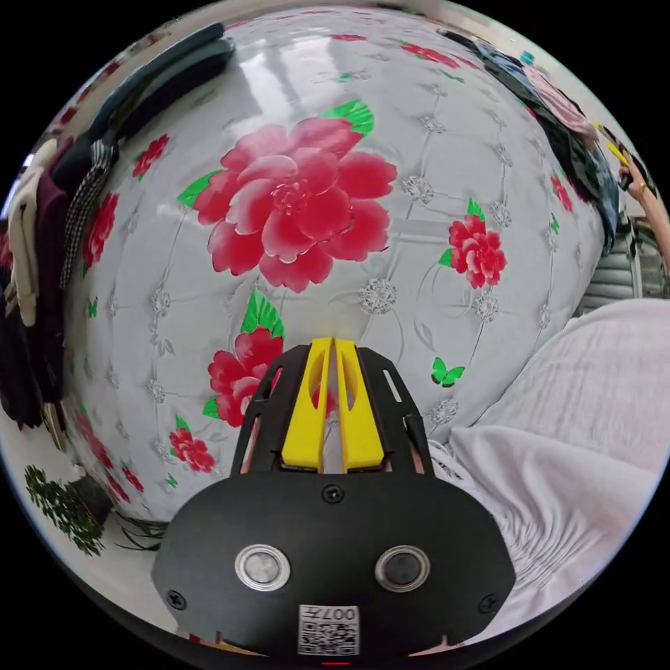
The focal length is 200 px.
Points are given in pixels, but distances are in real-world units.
<question>How far is the spot at <491, 263> to the spot at <246, 219>?</question>
<answer>About 244 mm.</answer>
<question>How far back from the lens is the spot at <205, 227>?</question>
<answer>About 153 mm.</answer>
<question>Can you tell how far the spot at <431, 242> is from the camera?</question>
<answer>About 157 mm.</answer>
